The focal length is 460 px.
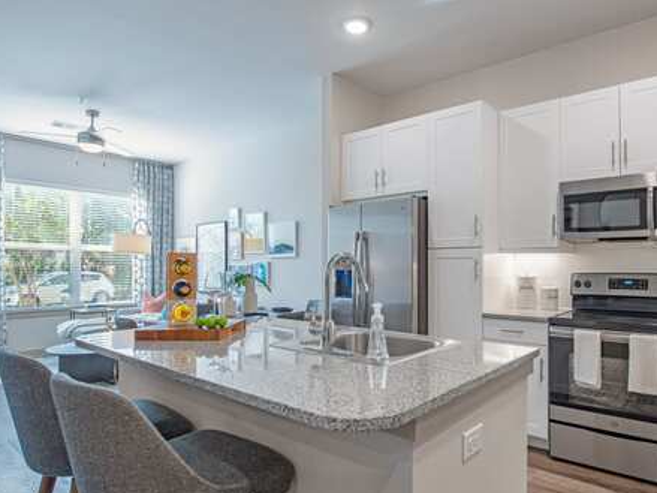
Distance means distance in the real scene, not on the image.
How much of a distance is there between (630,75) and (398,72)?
176cm

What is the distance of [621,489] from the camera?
7.42ft

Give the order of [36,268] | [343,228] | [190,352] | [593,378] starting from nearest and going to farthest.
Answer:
[190,352]
[593,378]
[343,228]
[36,268]

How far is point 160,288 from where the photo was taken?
23.7ft

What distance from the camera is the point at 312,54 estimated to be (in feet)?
12.1

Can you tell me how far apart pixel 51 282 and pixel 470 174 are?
19.1 feet

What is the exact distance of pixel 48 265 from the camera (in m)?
6.58

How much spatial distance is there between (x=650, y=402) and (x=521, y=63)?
8.47 feet

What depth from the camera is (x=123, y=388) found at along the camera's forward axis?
2.32 metres

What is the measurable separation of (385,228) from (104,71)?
2.71m

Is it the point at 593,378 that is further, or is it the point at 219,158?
the point at 219,158

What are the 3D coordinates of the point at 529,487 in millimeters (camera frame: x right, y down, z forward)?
(1076, 1292, 2331)

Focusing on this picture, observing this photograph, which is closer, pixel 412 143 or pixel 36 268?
pixel 412 143

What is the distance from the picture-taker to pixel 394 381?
128 cm

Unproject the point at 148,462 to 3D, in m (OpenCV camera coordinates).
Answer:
(-0.39, 0.48, 1.07)

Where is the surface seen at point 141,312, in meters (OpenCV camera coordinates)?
(-2.30, 0.83, 6.13)

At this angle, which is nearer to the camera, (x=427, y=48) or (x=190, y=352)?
(x=190, y=352)

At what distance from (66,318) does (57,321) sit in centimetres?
10

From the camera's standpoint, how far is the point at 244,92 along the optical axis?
15.0ft

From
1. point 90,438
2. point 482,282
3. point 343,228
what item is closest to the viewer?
point 90,438

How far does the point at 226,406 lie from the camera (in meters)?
1.66

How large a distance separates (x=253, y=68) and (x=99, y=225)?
4.11 meters

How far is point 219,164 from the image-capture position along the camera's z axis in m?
6.69
